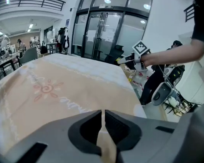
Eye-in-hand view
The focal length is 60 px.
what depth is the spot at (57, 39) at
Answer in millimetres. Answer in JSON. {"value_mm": 2331}
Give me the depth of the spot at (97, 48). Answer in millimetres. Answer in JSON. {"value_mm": 2511}
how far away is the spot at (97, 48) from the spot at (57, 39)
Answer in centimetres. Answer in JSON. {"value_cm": 241.9}
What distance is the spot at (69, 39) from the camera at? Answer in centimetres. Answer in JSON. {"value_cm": 263.3}
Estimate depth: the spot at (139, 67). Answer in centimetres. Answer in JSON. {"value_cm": 28.1}
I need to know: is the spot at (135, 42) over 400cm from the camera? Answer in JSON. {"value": false}
